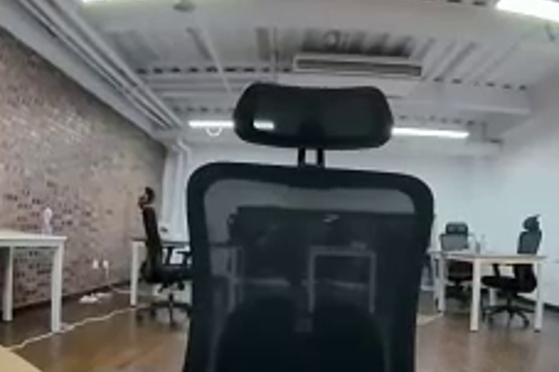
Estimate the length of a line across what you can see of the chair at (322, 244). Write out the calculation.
Real size ≈ 47.3 cm
Endpoints: (190, 237), (423, 251)
Size in the image = √((423 − 190)² + (251 − 237)²) = 233 px
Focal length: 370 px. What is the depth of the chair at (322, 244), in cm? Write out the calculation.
Depth = focal length × real size / size in the image = 370 × 47.3 / 233 = 75.1 cm
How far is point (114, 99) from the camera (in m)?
4.205
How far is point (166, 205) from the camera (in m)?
5.196
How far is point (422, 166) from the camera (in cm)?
509.5
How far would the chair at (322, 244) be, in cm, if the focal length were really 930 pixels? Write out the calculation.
Depth = focal length × real size / size in the image = 930 × 47.3 / 233 = 188.8 cm
